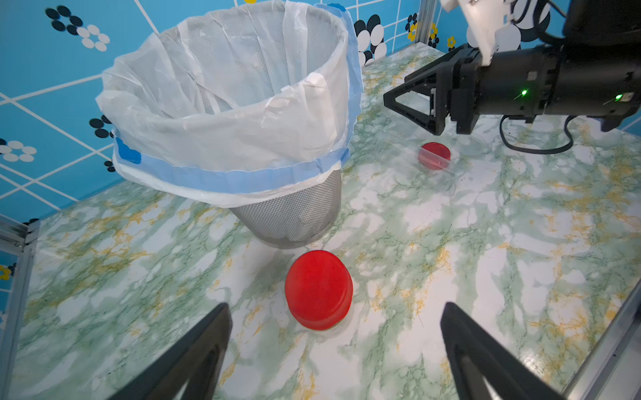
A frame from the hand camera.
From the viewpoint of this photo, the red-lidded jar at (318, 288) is 9 inches away.
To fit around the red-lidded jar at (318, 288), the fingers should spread 3 inches.
